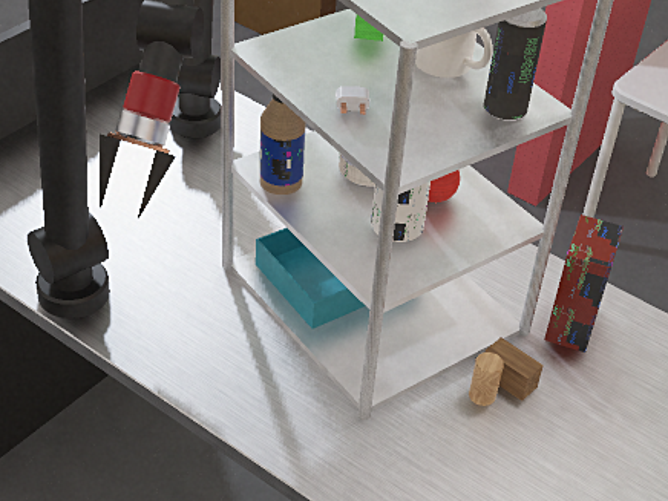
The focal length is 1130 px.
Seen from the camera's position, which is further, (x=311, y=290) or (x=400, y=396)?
(x=311, y=290)

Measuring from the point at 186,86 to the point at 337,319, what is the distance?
510 mm

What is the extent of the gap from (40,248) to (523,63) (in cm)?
68.2

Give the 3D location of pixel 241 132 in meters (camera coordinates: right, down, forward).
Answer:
(-0.158, -0.201, 1.934)

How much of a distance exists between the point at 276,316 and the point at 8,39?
2.082 feet

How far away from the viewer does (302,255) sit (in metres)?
1.690

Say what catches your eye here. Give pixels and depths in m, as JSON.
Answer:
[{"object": "box", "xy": [582, 282], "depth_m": 1.515}, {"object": "plug", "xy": [353, 98], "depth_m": 1.329}, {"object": "bottle", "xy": [281, 149], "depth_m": 1.457}, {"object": "can", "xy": [514, 65], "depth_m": 1.290}]

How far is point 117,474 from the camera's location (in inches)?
89.14

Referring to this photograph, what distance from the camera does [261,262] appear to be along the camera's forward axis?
5.420 feet

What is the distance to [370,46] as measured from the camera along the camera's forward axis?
4.762ft

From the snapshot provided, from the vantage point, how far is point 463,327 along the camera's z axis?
1601mm

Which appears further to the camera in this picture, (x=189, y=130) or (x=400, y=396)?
(x=189, y=130)

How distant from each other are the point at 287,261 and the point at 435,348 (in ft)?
0.875

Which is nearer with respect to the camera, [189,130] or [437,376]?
[437,376]

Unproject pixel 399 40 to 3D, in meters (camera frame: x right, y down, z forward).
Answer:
(0.064, -0.207, 1.123)

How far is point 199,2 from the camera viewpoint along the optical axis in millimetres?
1795

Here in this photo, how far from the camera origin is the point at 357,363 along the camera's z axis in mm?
1536

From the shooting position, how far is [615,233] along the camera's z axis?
153.7 cm
